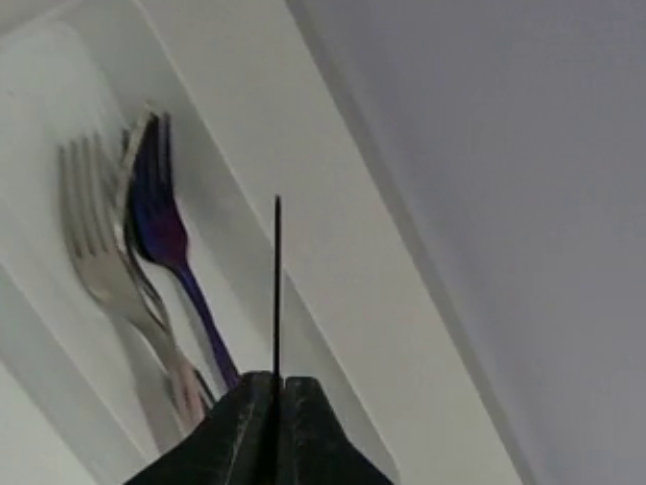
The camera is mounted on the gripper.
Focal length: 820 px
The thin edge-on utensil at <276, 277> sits 14.0 inches from the camera.
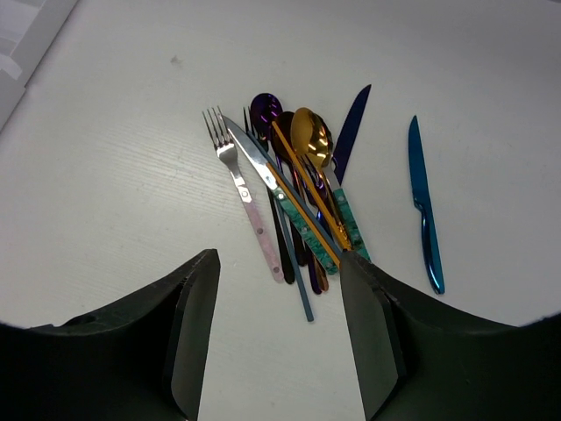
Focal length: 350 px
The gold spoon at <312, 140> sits 15.3 inches from the camera.
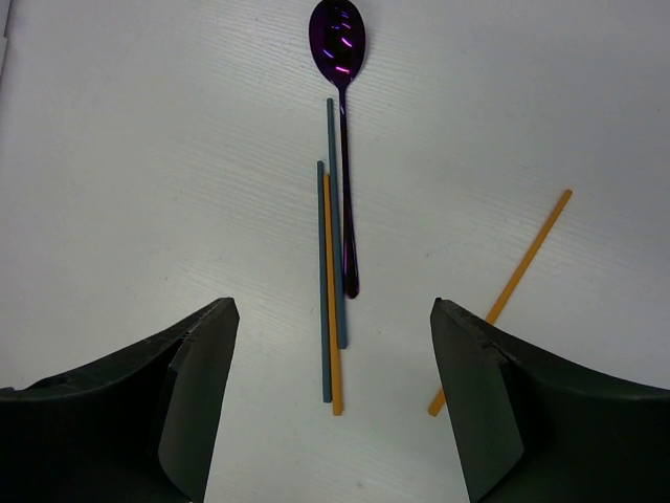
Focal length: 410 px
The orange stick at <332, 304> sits 12.4 inches from the camera.
